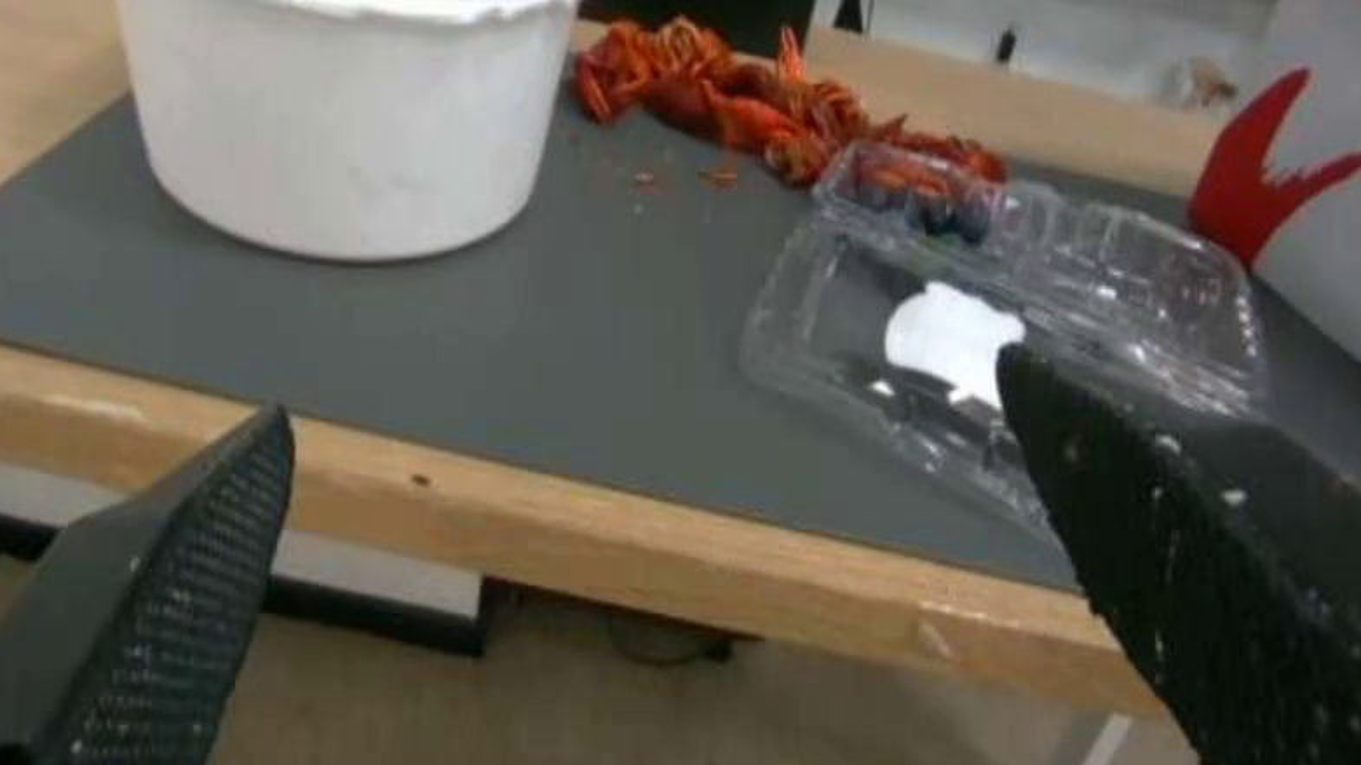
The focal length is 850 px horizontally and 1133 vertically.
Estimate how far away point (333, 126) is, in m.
0.320
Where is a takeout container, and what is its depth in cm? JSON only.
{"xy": [345, 30], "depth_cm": 30.1}
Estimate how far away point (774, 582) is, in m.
0.270
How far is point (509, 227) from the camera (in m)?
0.406
